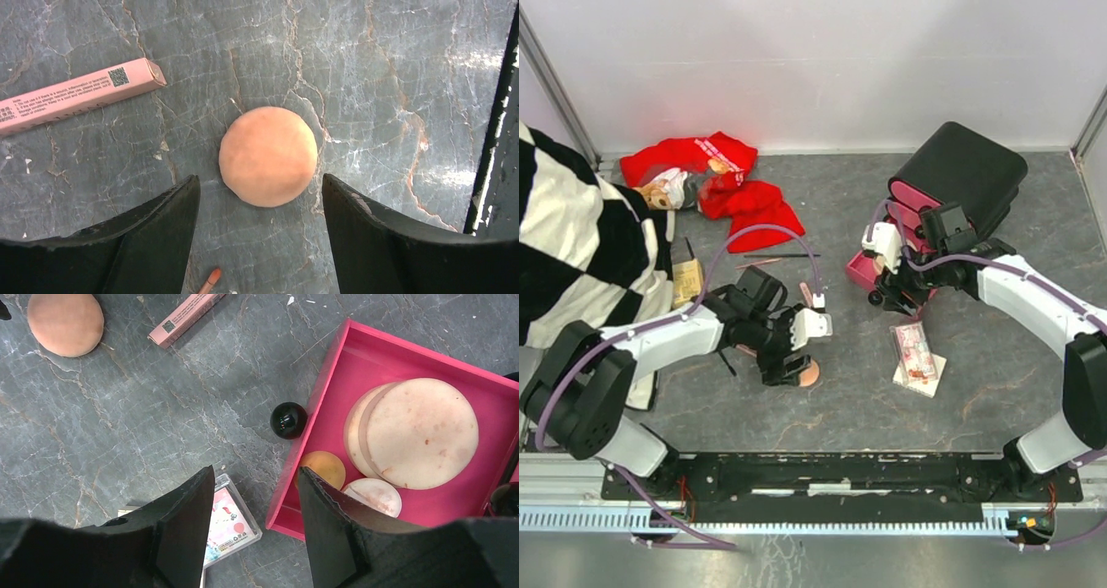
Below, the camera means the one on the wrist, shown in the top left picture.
lateral correction for the pink stick box at x=74, y=95: left
camera range to the pink stick box at x=74, y=95 (mm): 131
the round peach puff at x=268, y=156 ahead of fingertips along the approach axis (mm): 13
the round peach puff at x=268, y=156 offset left or right of the fingertips (mm; count left as positive): -5
